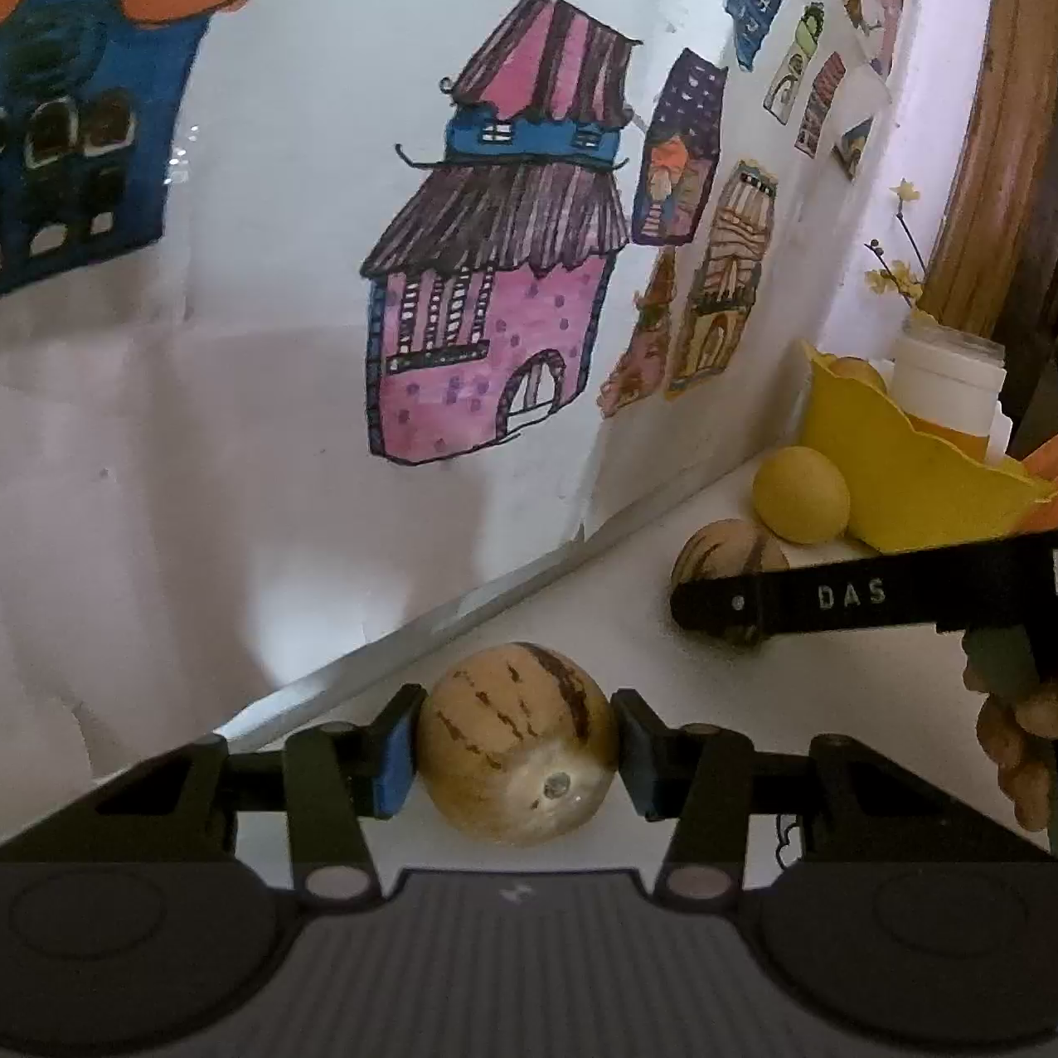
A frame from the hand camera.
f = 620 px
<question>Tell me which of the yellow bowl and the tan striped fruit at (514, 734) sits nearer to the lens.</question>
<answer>the tan striped fruit</answer>
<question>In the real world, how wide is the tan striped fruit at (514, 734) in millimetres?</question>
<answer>44 mm</answer>
